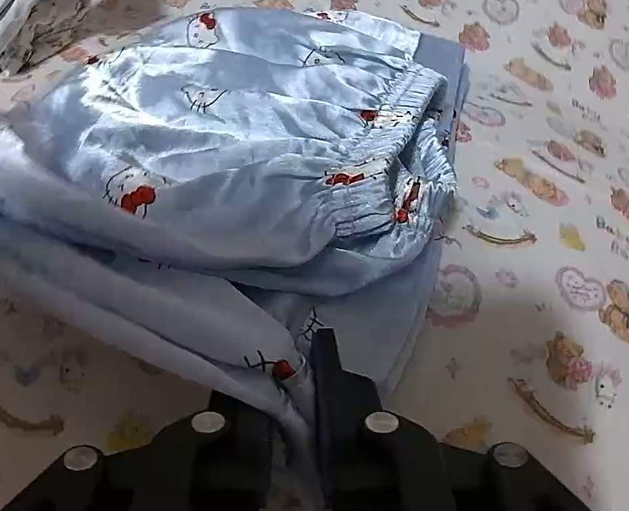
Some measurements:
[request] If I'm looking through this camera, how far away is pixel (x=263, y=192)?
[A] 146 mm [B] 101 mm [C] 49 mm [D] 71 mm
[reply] A
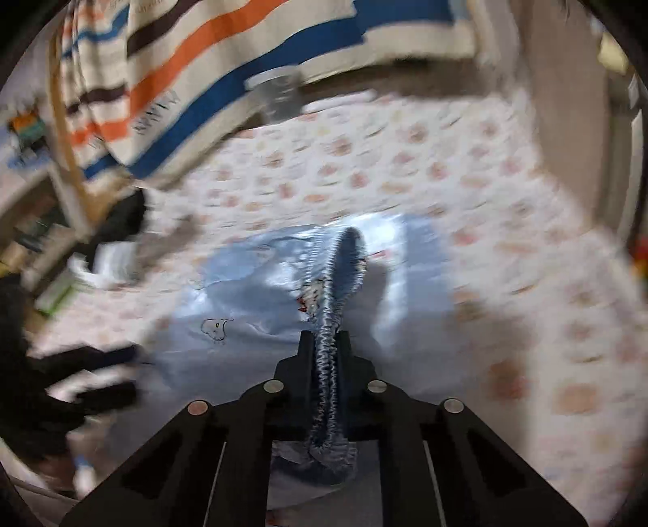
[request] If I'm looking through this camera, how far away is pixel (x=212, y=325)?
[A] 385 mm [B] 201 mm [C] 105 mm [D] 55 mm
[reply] B
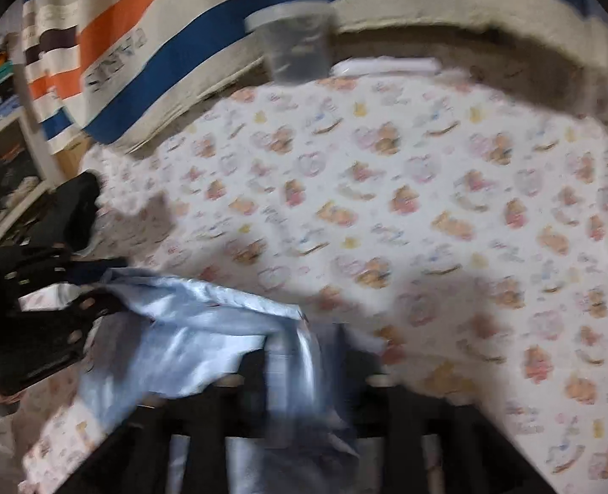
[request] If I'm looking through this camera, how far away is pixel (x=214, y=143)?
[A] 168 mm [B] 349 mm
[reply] B
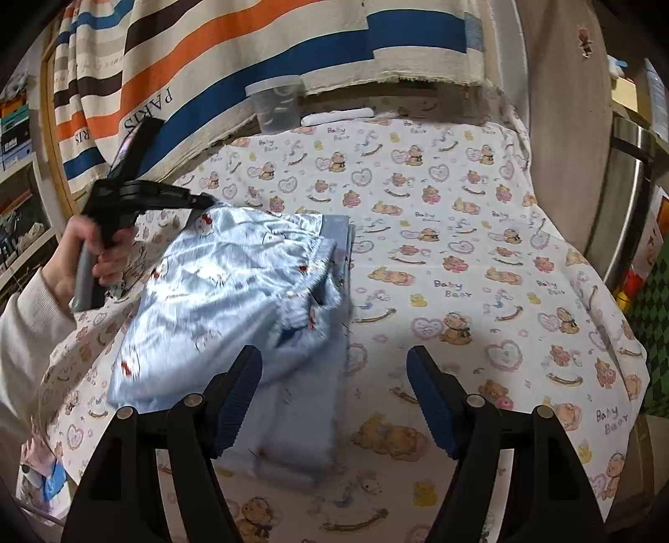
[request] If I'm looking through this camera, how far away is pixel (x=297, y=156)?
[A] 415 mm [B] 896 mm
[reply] A
